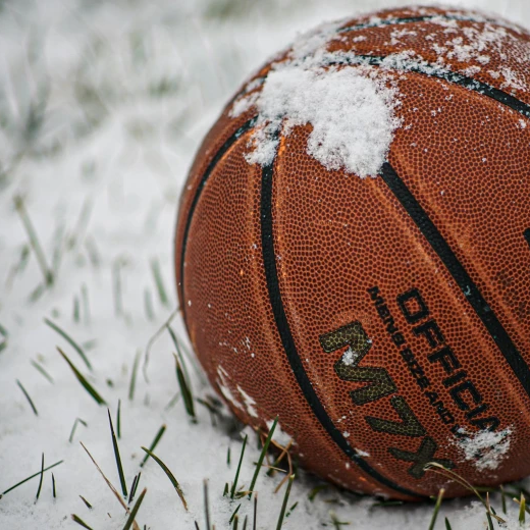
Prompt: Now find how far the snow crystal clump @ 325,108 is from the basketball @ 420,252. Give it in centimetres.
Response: 8.5 centimetres.

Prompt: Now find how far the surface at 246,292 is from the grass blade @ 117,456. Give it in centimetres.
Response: 11.4 centimetres.

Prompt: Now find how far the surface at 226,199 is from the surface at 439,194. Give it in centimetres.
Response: 10.8 centimetres.

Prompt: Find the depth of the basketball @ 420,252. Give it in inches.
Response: 13.2 inches.

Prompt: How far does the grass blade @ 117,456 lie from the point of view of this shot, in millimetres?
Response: 381 millimetres.

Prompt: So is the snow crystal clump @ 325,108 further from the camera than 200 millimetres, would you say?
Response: Yes.

